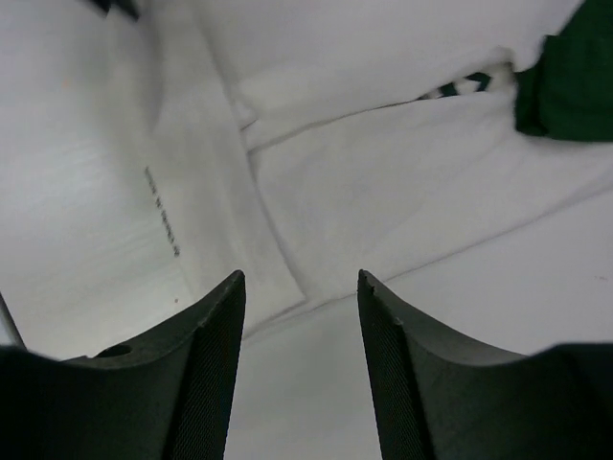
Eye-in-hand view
Distance, the spot at pixel (146, 317) to the white cloth at (384, 182) in mm?
Approximately 187 millimeters.
The spot at pixel (568, 212) is how far from the camera in mm?
Approximately 313 millimeters.
The white cloth at (384, 182) is how far from the camera in mm?
Approximately 273 millimeters.
Which object has the greater depth, the spot at pixel (128, 237) or the spot at pixel (489, 149)?
The spot at pixel (489, 149).
the spot at pixel (374, 300) or the spot at pixel (146, 317) nearer to camera
The spot at pixel (374, 300).
Please tell me the depth of the spot at pixel (163, 258) as seen from the camera. Answer in mm.
Approximately 240 millimeters.
Let me know the depth of the spot at pixel (411, 103). Answer in mm.
Approximately 280 millimeters.
